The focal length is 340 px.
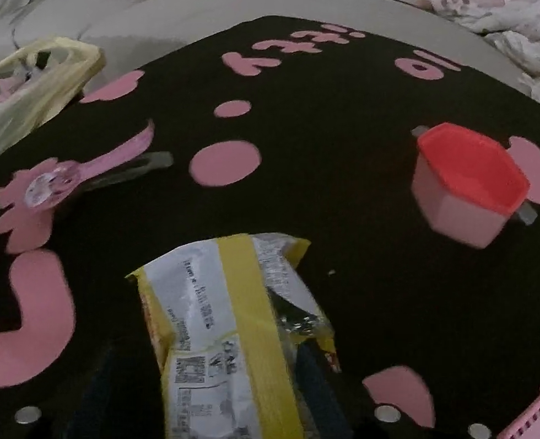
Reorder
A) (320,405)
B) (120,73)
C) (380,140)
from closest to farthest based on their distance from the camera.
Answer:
(320,405) → (380,140) → (120,73)

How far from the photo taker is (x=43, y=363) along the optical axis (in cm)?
11.5

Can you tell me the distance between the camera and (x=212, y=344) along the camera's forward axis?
10.7 centimetres

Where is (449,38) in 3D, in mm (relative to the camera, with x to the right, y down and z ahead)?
(387, -379, 564)

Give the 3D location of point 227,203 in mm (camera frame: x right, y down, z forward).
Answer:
(-23, -8, 182)

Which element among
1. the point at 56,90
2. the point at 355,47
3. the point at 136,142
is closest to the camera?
the point at 136,142

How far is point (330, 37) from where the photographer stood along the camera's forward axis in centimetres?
38.5

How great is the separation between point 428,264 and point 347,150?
3.64 inches

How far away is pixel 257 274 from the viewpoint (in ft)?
0.402

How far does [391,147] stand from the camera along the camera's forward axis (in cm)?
21.7

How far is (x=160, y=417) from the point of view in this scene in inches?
4.16

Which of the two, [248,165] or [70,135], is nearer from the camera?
[248,165]

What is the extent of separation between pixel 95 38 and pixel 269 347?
0.831m

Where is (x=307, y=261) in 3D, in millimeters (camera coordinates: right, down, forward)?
(17, 19, 155)

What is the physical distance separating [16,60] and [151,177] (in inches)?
16.75

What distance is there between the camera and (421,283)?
14.6 centimetres

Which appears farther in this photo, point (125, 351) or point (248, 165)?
point (248, 165)

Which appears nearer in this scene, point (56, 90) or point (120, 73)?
point (56, 90)

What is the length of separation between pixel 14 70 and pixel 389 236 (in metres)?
0.557

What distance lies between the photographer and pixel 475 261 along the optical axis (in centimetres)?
15.4

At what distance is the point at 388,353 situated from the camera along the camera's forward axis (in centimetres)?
12.3

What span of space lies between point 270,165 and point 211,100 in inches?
4.09

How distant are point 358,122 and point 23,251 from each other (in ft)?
0.785
